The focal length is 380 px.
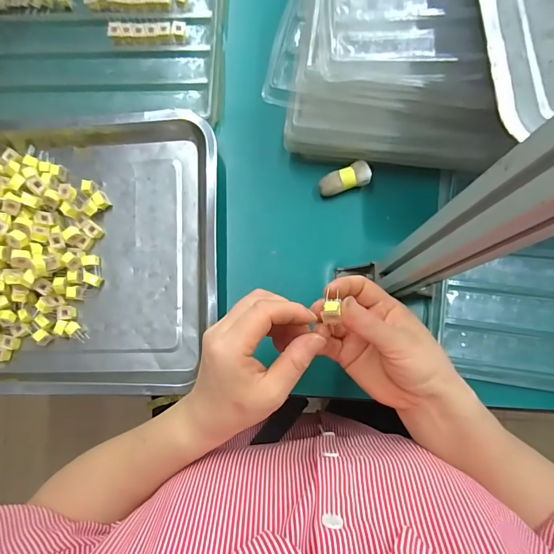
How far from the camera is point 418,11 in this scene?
35.2 cm

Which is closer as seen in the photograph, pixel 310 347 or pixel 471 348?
pixel 310 347

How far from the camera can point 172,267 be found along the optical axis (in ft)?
1.30

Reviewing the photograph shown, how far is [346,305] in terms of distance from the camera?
0.27m

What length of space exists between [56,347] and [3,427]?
1.06 metres

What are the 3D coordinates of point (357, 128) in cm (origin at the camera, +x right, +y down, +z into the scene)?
(7.2, -13.4, 38.2)

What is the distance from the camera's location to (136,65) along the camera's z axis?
450mm

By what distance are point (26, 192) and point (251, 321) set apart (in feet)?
0.96

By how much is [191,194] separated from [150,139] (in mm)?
74

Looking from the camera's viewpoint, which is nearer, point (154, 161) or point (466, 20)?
point (466, 20)

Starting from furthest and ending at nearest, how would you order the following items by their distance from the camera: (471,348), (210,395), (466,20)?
1. (471,348)
2. (466,20)
3. (210,395)

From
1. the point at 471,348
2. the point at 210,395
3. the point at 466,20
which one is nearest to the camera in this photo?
the point at 210,395

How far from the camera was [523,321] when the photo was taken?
1.273ft

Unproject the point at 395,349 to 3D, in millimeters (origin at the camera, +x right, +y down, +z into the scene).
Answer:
(81, 52, 268)

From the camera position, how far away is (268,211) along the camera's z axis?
420mm

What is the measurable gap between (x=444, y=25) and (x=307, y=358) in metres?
0.29

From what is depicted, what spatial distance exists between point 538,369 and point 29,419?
1.36 meters

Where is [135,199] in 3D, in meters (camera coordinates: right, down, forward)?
(-0.153, -0.081, 0.412)

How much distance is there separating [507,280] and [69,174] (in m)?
0.47

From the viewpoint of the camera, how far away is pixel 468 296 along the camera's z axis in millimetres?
400

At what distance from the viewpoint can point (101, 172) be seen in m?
0.42

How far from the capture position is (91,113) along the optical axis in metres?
0.43

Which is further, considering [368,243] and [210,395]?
[368,243]
